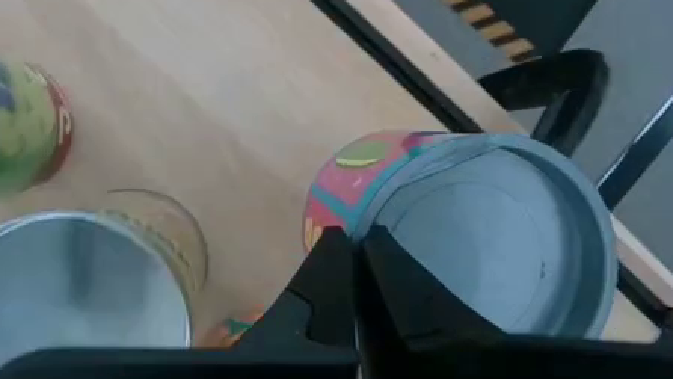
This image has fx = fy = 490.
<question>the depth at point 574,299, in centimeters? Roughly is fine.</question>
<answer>Maybe 14cm.</answer>
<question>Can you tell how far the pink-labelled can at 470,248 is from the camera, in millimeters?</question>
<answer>That's 129mm.</answer>
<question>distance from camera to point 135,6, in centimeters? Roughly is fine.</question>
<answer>It's about 20cm away.</answer>
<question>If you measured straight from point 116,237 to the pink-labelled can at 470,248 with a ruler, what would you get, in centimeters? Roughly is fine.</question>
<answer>Just about 9cm.</answer>
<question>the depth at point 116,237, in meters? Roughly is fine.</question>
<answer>0.12m or so.</answer>
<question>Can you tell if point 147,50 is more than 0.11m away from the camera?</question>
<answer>yes</answer>
